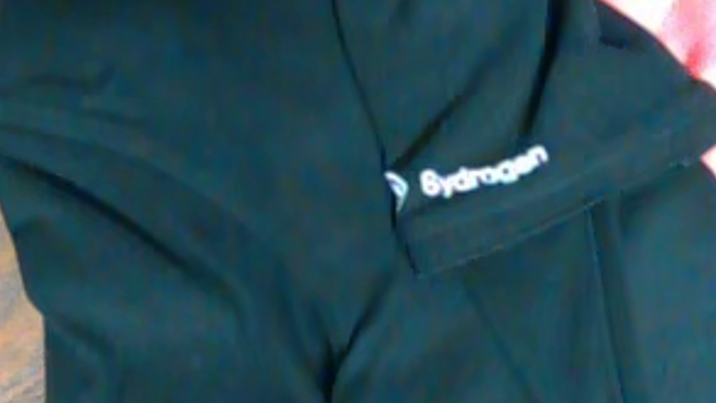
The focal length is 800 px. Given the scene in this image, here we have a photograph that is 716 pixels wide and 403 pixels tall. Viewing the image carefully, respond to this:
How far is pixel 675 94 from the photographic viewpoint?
1.112ft

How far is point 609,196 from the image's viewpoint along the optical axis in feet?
1.09

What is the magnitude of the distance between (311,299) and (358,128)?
0.07 m

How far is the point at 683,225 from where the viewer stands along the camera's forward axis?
13.69 inches

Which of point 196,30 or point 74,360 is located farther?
point 196,30

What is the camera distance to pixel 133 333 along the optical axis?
0.942 ft

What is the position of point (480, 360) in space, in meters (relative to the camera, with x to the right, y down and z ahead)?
(0.045, 0.061, 0.309)

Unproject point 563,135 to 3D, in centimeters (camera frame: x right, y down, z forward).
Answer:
(7.7, -2.5, 32.7)

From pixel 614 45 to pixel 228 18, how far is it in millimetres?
154

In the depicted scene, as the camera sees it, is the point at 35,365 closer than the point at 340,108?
Yes

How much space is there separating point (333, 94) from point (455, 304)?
0.09 meters

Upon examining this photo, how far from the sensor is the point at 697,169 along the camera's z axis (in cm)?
35.2

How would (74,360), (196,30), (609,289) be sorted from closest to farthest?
(74,360) → (196,30) → (609,289)

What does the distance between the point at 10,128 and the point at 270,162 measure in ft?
0.33

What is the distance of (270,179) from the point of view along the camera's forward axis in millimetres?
305

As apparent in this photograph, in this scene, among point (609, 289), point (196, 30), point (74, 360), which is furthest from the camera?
point (609, 289)

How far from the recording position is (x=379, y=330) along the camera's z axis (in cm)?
30.4

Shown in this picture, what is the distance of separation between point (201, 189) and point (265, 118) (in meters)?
0.04

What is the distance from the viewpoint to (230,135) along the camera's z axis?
305 mm

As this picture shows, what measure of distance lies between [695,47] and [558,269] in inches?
4.42

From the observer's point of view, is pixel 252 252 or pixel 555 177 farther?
pixel 555 177

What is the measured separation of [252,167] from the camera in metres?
0.30

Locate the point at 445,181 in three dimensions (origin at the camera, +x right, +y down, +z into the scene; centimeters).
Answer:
(3.2, -0.7, 31.3)
